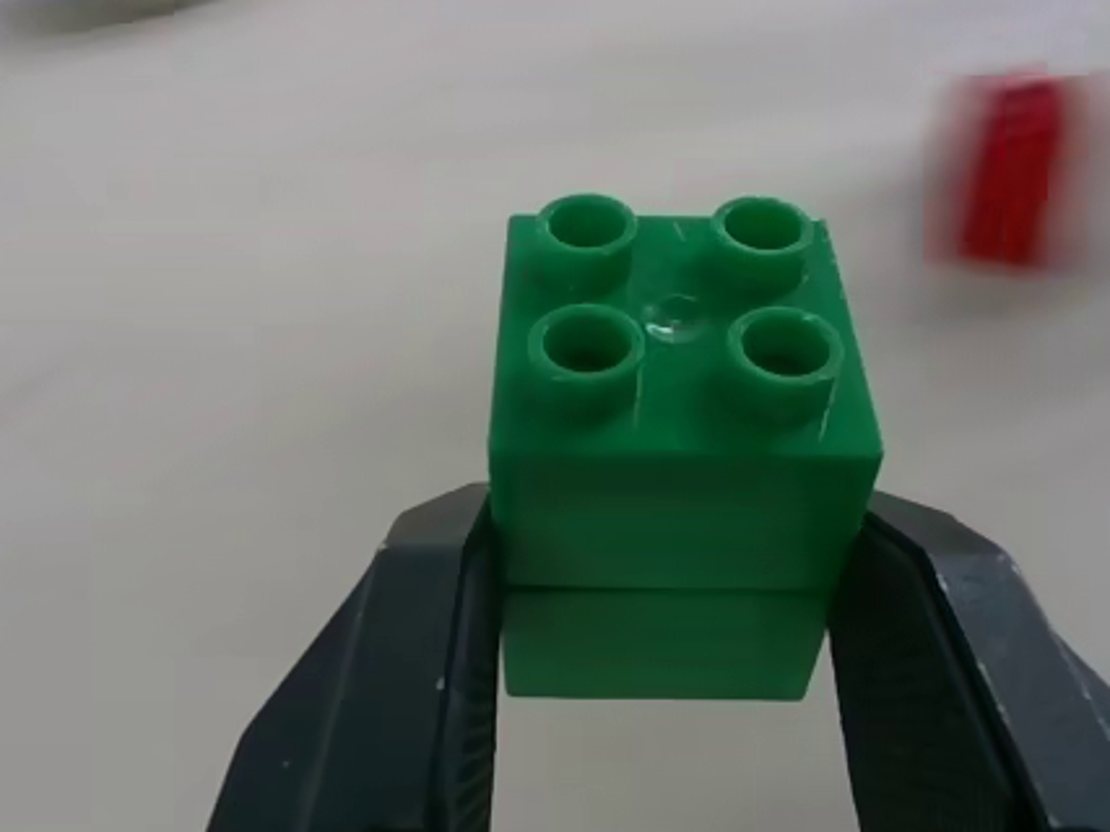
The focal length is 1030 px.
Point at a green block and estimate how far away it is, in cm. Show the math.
Pixel: (684, 430)
Edges: (496, 389), (870, 398)
Apparent size = sqrt((870 - 496)^2 + (398 - 389)^2) = 374 px
Actual size: about 3.2 cm
Distance from the camera = focal length * actual size / apparent size = 1030 * 3.2 / 374 = 8.8 cm
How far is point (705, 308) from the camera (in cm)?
9.3
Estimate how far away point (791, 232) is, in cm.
9.6
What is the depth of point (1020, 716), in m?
0.06
